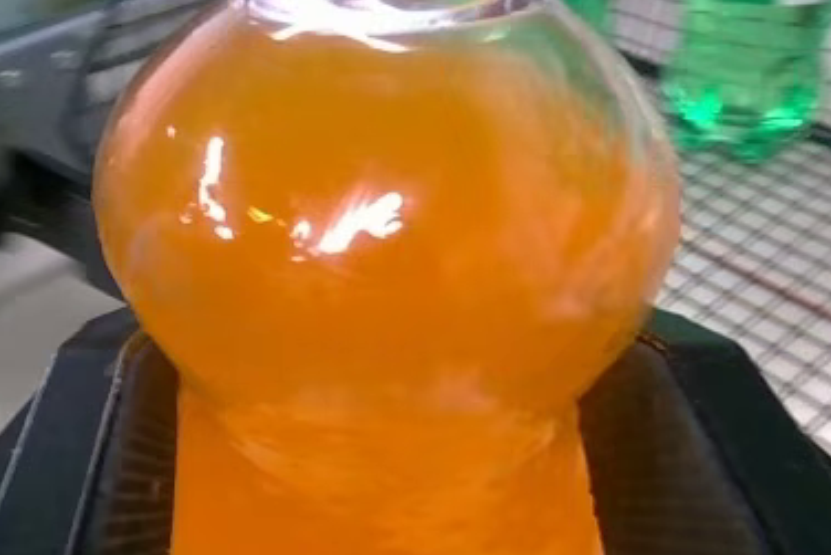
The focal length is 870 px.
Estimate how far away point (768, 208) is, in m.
0.364
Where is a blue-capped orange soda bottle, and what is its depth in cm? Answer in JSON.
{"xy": [376, 365], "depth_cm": 7.1}
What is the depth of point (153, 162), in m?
0.076
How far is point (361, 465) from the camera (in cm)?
7.9
